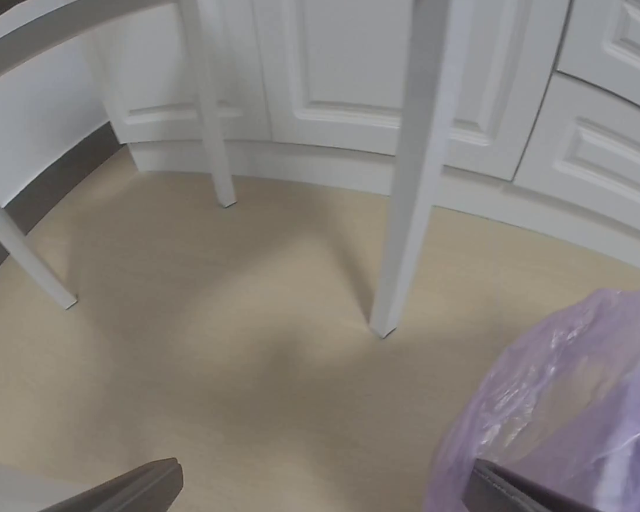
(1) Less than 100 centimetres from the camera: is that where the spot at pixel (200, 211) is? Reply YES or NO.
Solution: YES
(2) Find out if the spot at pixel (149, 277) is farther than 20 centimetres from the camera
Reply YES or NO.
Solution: YES
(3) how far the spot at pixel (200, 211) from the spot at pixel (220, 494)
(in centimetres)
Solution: 46.5 centimetres
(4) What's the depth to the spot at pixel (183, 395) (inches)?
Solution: 11.9 inches
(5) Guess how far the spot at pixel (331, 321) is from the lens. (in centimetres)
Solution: 36.8 centimetres
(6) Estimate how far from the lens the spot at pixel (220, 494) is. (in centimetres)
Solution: 22.6 centimetres
